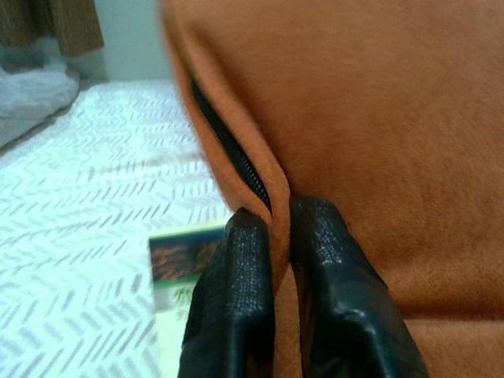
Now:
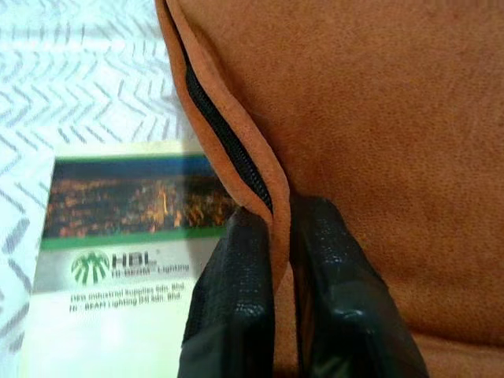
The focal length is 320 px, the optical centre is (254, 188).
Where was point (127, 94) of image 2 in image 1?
[179, 197]
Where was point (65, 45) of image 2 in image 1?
[133, 173]
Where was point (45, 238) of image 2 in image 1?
[154, 282]
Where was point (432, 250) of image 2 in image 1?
moved
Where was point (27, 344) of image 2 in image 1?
[159, 338]
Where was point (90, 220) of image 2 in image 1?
[177, 269]
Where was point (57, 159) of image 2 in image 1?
[149, 239]
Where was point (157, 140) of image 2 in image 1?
[205, 221]
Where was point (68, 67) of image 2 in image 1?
[138, 186]
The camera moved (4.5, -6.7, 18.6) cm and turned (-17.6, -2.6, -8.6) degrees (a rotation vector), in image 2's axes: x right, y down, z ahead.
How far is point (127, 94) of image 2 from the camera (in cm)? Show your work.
In image 1: (179, 197)
Lens distortion: small
Without the rotation = (179, 197) rotated by (17.6, 2.6, 8.6) degrees = (198, 86)
Shift in x = 198 - 127 = 71 px
Pixels from centre = 198 - 254 = -56 px
Depth = (focal length * move right - pixels from centre * move ahead) / shift = (320 * 4.5 - (-56) * 18.6) / 71 = (1440 - (-1041.6)) / 71 = 2481.6 / 71 = 35.0 cm
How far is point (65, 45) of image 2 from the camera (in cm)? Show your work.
In image 1: (133, 173)
Lens distortion: small
Without the rotation = (133, 173) rotated by (17.6, 2.6, 8.6) degrees = (153, 53)
Shift in x = 153 - 65 = 88 px
Pixels from centre = 153 - 254 = -101 px
Depth = (focal length * move right - pixels from centre * move ahead) / shift = (320 * 4.5 - (-101) * 18.6) / 88 = (1440 - (-1878.6)) / 88 = 3318.6 / 88 = 37.7 cm
